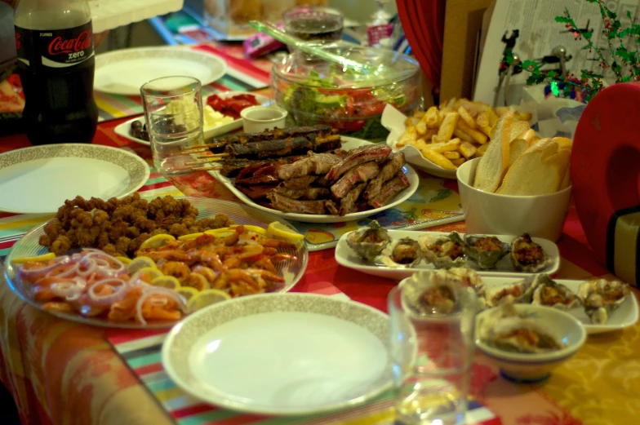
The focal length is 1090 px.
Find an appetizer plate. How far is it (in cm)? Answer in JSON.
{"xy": [282, 354], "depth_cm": 117.7}
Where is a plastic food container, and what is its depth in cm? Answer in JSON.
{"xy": [346, 89], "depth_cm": 168.2}
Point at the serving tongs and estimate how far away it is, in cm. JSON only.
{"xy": [329, 55], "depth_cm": 179.4}
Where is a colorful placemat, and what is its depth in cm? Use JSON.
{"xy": [226, 82], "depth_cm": 203.0}
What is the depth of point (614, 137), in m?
1.299
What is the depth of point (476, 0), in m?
1.676
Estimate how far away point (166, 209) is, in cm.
140.8
